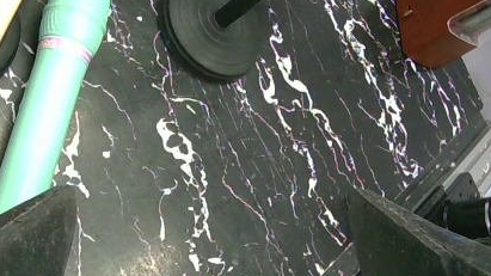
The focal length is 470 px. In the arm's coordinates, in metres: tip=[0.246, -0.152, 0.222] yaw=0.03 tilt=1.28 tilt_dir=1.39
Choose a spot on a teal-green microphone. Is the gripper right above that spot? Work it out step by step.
Teal-green microphone: at (74, 23)
Spot straight below the gripper: (32, 253)
Offset right in the picture ~ -0.003 m
Offset up in the picture ~ 0.151 m
Picture right, in the arm's axes = (cos(yaw), sin(yaw)) = (cos(0.03), sin(0.03)) = (1.000, 0.030)
Picture up, in the arm's axes = (-sin(yaw), cos(yaw)) = (-0.030, 1.000)
Move = offset right * picture right + offset up * picture up = -0.003 * (1.000, 0.030) + 0.151 * (-0.030, 1.000) = (-0.008, 0.151) m
Goal = tip + move = (0.246, -0.152) + (-0.008, 0.151) = (0.238, -0.001) m
Length of the move = sqrt((-0.008)**2 + 0.151**2) = 0.151 m
Lined up (within 0.02 m)? 0.151 >= 0.02, so no
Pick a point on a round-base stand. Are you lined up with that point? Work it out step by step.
Round-base stand: at (220, 54)
Spot straight below the gripper: (32, 253)
Offset right in the picture ~ 0.136 m
Offset up in the picture ~ 0.184 m
Picture right, in the arm's axes = (cos(yaw), sin(yaw)) = (cos(0.03), sin(0.03)) = (1.000, 0.030)
Picture up, in the arm's axes = (-sin(yaw), cos(yaw)) = (-0.030, 1.000)
Move = offset right * picture right + offset up * picture up = 0.136 * (1.000, 0.030) + 0.184 * (-0.030, 1.000) = (0.130, 0.188) m
Goal = tip + move = (0.246, -0.152) + (0.130, 0.188) = (0.376, 0.036) m
Length of the move = sqrt(0.130**2 + 0.188**2) = 0.229 m
Lined up (within 0.02 m)? 0.229 >= 0.02, so no
